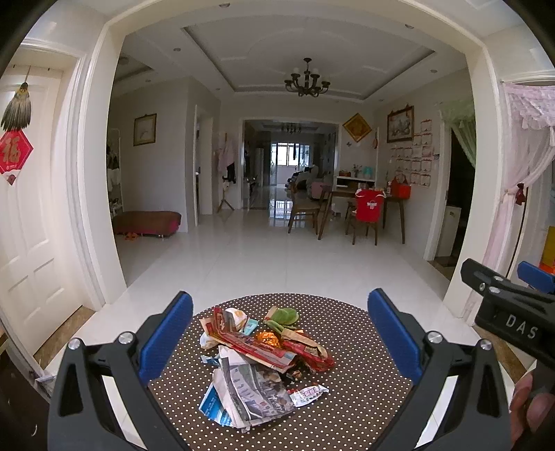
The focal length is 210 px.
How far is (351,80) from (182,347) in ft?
14.25

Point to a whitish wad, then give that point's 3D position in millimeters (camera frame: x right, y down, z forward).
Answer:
(238,317), at (-86, 182, 424)

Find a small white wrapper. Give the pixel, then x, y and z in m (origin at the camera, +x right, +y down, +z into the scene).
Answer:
(309, 394), at (0.050, 0.266, 0.275)

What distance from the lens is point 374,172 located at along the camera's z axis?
437.0 cm

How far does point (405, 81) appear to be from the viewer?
235.6cm

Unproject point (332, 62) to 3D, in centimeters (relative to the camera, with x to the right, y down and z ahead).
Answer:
(84.1, -266.0, 249.9)

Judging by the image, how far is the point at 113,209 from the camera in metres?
2.85

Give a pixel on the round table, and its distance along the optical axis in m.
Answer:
(347,399), 0.260 m

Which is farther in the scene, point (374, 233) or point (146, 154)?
point (374, 233)

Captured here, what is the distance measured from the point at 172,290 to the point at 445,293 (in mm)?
2799

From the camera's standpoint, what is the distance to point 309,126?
15.688 feet

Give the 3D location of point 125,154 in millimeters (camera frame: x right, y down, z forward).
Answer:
(-2673, -1352, 2841)

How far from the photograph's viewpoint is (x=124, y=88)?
8.045 feet

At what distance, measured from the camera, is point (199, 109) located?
3190 mm

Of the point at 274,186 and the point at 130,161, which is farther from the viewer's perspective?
the point at 274,186

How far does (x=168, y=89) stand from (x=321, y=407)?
4.04 m

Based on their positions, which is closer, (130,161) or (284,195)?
(130,161)

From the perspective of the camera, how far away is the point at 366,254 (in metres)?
2.75

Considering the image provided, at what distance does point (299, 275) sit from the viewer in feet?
7.20

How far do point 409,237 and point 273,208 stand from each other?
3.01 metres
